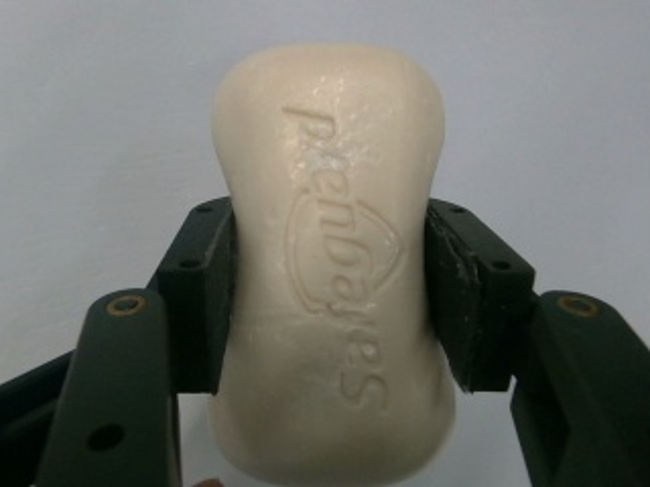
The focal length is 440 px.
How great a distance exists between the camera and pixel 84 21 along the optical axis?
148mm

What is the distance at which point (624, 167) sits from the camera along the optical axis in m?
0.17

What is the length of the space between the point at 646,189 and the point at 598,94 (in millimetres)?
41

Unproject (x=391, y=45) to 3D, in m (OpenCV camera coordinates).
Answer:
(0.024, -0.074, 0.165)

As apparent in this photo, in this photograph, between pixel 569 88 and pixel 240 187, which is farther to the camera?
pixel 569 88

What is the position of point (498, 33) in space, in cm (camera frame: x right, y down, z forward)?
(6.7, -8.2, 17.4)

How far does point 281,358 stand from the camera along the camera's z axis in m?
0.09

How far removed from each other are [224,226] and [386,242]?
0.03 metres

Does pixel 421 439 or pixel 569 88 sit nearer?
pixel 421 439

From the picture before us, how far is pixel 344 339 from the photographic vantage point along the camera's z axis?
0.09 metres

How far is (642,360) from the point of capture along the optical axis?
64mm

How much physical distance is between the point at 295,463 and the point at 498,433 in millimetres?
89

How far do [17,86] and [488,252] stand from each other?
6.09 inches

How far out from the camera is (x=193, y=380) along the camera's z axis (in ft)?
0.26

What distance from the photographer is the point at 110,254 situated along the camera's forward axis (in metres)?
0.14

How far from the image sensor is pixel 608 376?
6.1cm

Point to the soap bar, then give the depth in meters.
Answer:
(330, 274), 0.087 meters

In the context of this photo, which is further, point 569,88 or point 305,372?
point 569,88
